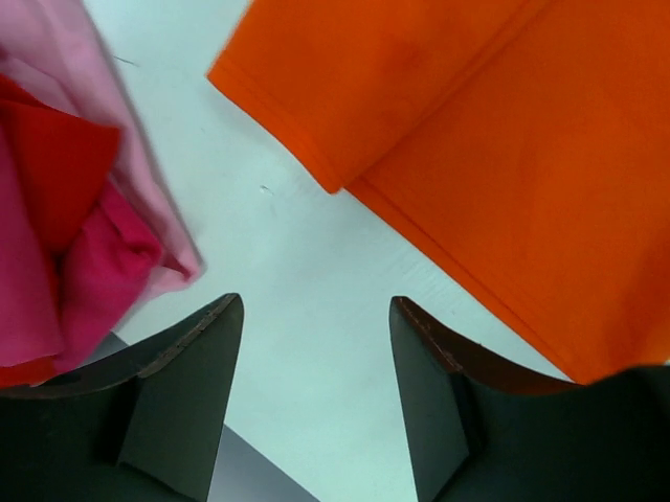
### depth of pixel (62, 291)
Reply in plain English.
The photo places pixel (62, 291) at a depth of 24.9 centimetres.

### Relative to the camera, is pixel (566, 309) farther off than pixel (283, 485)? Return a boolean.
false

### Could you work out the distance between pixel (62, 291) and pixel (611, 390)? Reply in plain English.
From pixel (62, 291) to pixel (611, 390) it is 28.5 centimetres.

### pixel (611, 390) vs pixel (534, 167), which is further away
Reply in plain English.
In terms of distance to the camera, between pixel (611, 390) and pixel (534, 167) the larger belongs to pixel (534, 167).

